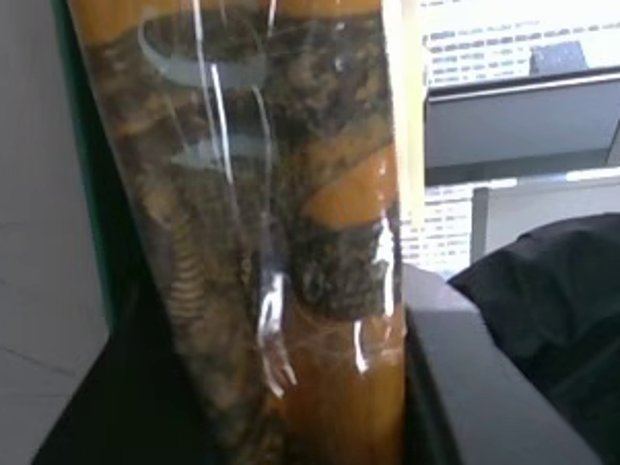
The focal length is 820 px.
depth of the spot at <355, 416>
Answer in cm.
approx. 6.5cm
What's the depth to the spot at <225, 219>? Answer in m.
approx. 0.063m
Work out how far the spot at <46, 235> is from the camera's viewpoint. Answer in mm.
approx. 91mm
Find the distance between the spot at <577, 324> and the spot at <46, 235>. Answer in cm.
approx. 77.7cm
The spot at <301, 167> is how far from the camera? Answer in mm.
approx. 62mm
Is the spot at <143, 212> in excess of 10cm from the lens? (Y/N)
N
